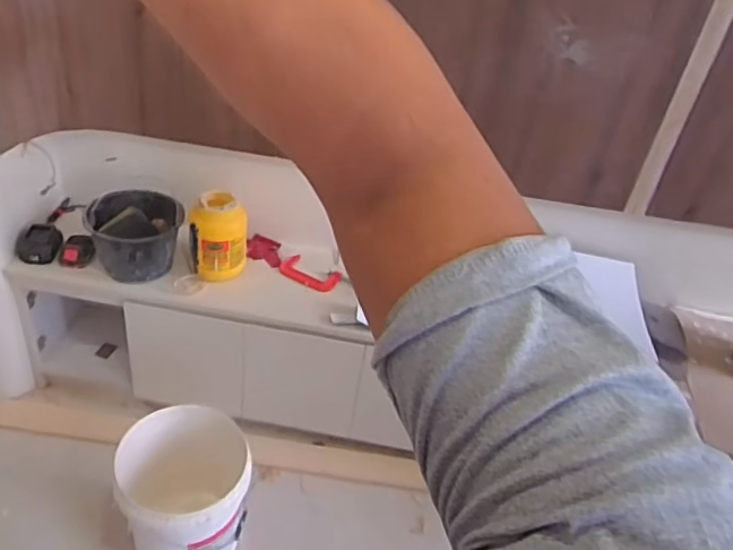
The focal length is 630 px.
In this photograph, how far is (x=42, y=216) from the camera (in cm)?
170.5

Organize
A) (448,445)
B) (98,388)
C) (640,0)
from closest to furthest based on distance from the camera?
(448,445) < (640,0) < (98,388)

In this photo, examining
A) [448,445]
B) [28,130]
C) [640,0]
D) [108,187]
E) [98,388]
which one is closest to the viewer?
[448,445]

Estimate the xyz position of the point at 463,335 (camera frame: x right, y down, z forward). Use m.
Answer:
(0.039, 0.025, 0.266)

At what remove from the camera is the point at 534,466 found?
9.47 inches

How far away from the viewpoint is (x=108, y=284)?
5.359 feet

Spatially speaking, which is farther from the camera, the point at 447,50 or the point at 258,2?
the point at 447,50

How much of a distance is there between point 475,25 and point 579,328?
4.336ft

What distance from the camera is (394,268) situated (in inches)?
11.63

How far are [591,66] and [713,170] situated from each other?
18.84 inches

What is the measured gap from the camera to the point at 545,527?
0.232 meters

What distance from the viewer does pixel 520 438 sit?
0.817ft

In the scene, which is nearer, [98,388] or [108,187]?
[108,187]

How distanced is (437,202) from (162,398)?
1.647m

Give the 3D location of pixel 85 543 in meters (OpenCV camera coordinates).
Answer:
(-0.781, 0.743, 1.705)

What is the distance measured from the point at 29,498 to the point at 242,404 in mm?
665

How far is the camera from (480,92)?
152.9 centimetres

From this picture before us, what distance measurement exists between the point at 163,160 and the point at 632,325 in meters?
1.281

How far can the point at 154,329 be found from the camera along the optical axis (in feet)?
5.532

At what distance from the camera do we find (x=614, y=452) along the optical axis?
0.781ft

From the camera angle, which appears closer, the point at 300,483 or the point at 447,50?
the point at 447,50

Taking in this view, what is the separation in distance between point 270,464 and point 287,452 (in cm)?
6.7

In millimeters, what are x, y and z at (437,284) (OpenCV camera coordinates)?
(29, 4, 273)
